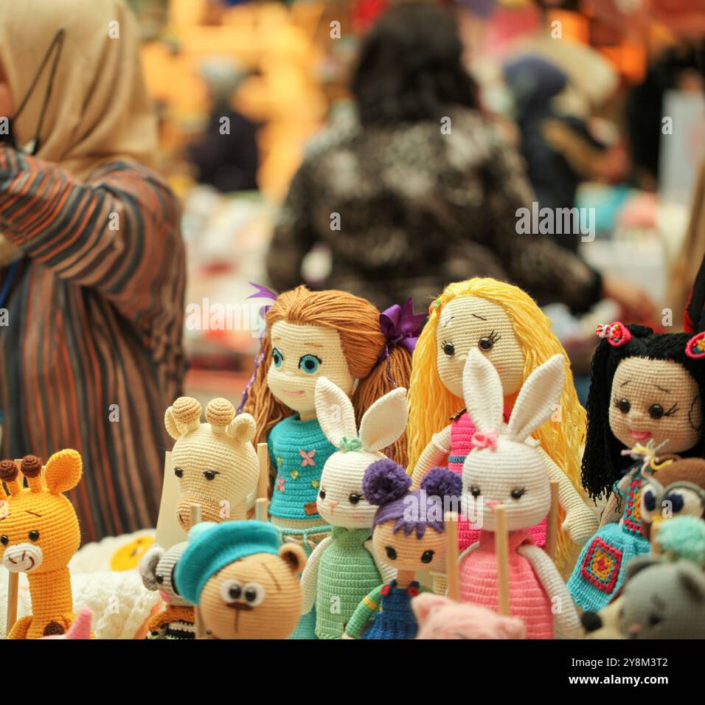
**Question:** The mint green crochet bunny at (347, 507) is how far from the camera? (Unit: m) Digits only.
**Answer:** 1.78

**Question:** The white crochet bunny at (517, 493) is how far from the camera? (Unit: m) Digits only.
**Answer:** 1.73

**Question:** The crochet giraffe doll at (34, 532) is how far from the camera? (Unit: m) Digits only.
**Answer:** 1.81

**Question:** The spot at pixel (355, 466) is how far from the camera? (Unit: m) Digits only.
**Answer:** 1.79

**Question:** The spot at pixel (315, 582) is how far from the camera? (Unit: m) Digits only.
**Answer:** 1.85

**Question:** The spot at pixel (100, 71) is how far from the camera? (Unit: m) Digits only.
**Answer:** 2.38

